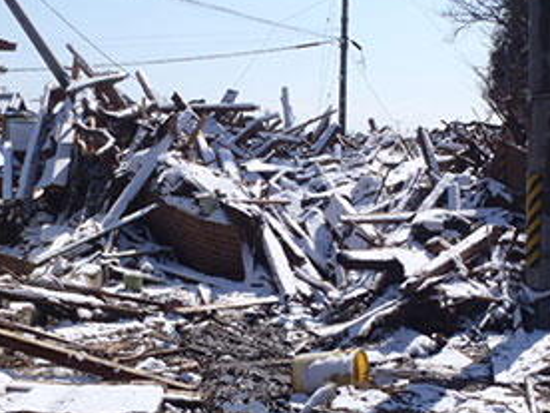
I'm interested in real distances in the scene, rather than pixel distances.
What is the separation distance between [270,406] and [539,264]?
4.01 metres

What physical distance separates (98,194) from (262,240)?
4.07m

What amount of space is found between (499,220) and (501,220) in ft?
0.10

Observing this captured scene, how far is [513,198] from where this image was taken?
14.3 meters

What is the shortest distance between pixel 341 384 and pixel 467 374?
4.51ft

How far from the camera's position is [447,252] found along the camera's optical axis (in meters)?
12.1

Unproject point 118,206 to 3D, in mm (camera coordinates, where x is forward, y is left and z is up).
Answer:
(16695, 2783, -21)

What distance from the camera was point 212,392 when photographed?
935 centimetres

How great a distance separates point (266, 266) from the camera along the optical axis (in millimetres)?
15494

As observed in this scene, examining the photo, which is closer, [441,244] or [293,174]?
[441,244]

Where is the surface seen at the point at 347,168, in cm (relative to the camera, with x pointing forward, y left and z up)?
(2069, -165, 84)

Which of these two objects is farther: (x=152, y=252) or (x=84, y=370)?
(x=152, y=252)

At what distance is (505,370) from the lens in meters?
9.24

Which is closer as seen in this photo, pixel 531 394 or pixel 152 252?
pixel 531 394

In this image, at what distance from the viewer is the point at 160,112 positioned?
811 inches

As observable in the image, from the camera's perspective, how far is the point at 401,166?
62.1ft

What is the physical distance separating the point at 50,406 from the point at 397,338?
13.8 ft

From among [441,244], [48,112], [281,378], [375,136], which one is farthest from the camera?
[375,136]

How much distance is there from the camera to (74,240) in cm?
1595

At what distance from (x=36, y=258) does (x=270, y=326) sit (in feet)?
15.6

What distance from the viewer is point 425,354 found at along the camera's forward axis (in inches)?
401

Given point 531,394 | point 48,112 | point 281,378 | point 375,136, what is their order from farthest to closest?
1. point 375,136
2. point 48,112
3. point 281,378
4. point 531,394

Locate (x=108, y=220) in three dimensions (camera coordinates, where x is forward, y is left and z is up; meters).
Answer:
(16.48, 2.93, -0.27)
